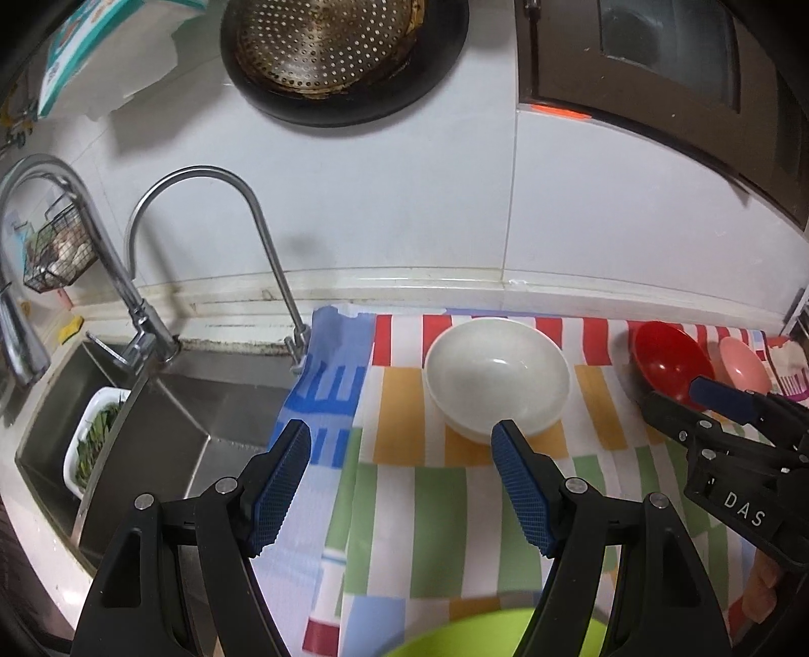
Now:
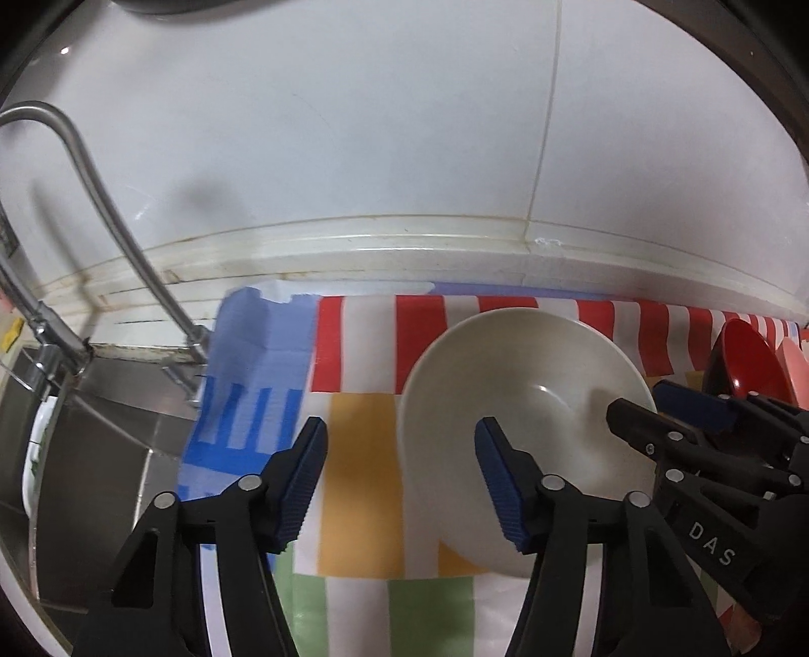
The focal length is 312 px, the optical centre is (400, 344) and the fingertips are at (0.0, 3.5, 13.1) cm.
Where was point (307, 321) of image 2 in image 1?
[368, 328]
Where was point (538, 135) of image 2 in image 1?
[505, 218]
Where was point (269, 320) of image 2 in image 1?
[343, 326]
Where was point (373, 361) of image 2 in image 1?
[410, 351]
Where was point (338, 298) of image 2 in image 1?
[388, 315]
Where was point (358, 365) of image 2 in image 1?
[401, 353]
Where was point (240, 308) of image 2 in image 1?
[326, 318]
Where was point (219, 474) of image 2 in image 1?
[308, 415]
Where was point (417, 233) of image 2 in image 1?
[436, 277]
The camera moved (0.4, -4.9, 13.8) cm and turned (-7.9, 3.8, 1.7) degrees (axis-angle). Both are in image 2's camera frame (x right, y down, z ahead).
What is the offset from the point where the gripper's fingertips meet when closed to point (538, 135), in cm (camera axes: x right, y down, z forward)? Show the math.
Same point in image 1: (505, 218)
Lens distortion: too large to triangulate
Depth ≈ 14.1 cm
Right of the camera ≈ 8.2 cm
Down from the camera ≈ -12.4 cm
Offset = (right, down, depth) − fingertips = (8.2, -12.4, 14.1) − (0.0, 3.5, 13.1) = (8.2, -15.9, 1.0) cm
Between the fingers? no
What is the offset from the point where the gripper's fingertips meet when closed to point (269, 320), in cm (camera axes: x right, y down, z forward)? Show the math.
Same point in image 1: (343, 326)
Lens distortion: too large to triangulate
Depth ≈ 21.4 cm
Right of the camera ≈ -9.6 cm
Down from the camera ≈ -1.8 cm
Offset = (right, down, depth) − fingertips = (-9.6, -1.8, 21.4) − (0.0, 3.5, 13.1) = (-9.6, -5.3, 8.3) cm
Between the fingers? no
